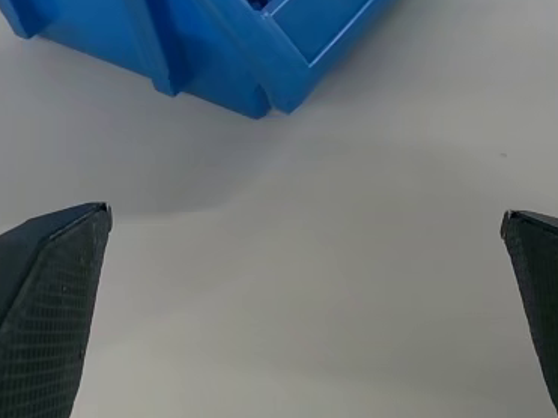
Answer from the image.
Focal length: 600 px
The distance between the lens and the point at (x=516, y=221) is 10.0 cm.
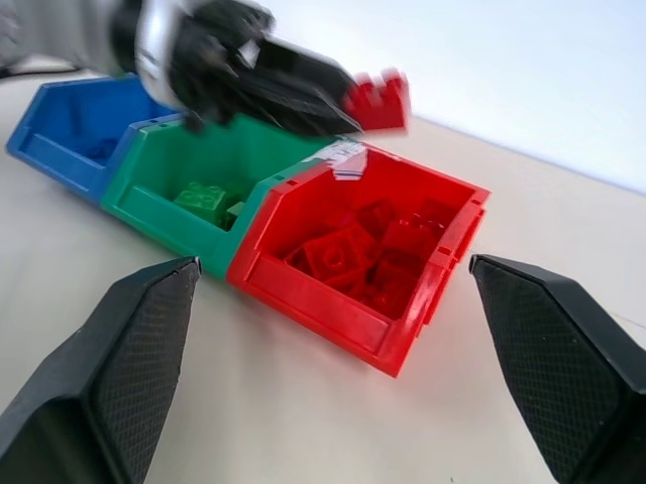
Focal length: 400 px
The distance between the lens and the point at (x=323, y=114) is 19.8 cm.
